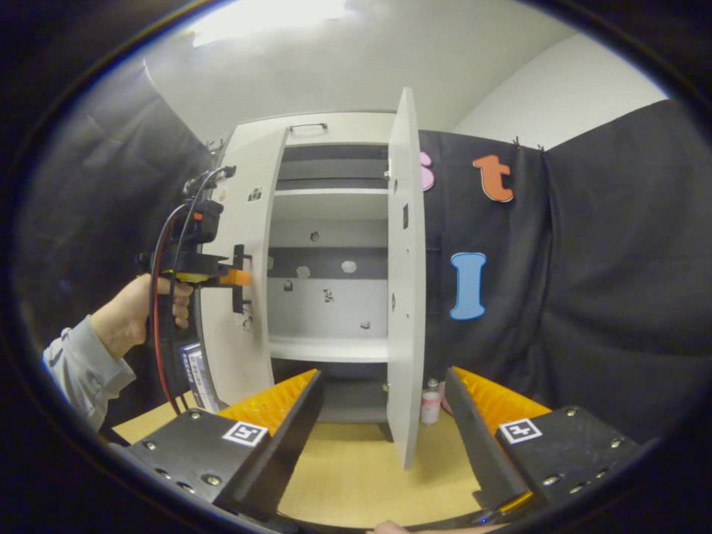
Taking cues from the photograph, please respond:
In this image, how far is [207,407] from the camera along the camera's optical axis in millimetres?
464

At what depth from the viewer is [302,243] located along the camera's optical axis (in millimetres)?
855

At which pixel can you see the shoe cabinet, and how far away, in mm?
(323, 221), 862 mm

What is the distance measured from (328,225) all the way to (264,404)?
2.622ft

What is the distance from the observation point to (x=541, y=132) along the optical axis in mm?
905

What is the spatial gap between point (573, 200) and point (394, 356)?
1087 millimetres

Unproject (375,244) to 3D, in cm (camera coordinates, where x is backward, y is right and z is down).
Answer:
(-85.0, 6.8, -9.1)

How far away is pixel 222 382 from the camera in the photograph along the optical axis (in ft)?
1.57

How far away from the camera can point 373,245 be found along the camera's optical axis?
2.791 ft

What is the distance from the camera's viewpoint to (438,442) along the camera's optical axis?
0.52 meters

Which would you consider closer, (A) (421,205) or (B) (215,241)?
(A) (421,205)

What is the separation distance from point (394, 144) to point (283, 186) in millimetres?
487

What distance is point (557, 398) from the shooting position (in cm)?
65.5

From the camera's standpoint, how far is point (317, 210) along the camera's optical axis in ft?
2.37

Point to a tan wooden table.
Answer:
(360, 476)

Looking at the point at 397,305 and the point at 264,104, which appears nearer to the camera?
the point at 397,305

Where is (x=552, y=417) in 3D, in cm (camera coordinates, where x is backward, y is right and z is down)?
(-5.5, 7.8, 7.2)

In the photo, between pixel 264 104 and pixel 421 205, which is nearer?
pixel 421 205

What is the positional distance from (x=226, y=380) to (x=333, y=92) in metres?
2.37
